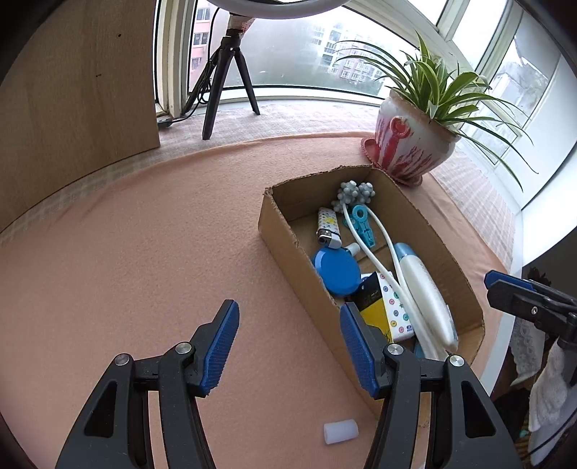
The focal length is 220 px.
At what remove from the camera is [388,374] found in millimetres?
64

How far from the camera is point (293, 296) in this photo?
0.217 meters

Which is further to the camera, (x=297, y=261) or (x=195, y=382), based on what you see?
(x=297, y=261)

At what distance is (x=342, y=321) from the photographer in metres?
0.107

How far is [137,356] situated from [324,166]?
358 millimetres

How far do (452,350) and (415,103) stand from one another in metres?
0.364

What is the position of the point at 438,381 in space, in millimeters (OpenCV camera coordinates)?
(56, 51, 58)

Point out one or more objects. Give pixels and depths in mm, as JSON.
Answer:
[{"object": "grey-ball massager", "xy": [355, 193], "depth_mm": 248}, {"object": "lighter", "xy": [328, 227], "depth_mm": 218}, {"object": "potted spider plant", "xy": [415, 141], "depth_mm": 287}, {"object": "tripod", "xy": [220, 71], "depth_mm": 258}, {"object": "small white cap", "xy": [341, 432], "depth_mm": 141}, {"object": "tissue pack", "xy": [396, 310], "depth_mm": 195}]

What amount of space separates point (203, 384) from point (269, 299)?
0.493 ft

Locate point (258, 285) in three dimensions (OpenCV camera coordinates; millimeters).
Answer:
(-31, 39, 215)

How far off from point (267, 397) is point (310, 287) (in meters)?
0.106

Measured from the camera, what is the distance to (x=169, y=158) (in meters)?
0.283

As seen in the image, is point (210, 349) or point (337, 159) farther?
point (337, 159)

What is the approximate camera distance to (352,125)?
48.2 centimetres

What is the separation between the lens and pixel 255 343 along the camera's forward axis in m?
0.185

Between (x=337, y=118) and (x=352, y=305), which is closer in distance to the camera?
(x=352, y=305)

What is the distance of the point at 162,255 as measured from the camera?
0.672ft

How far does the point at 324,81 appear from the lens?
516 mm
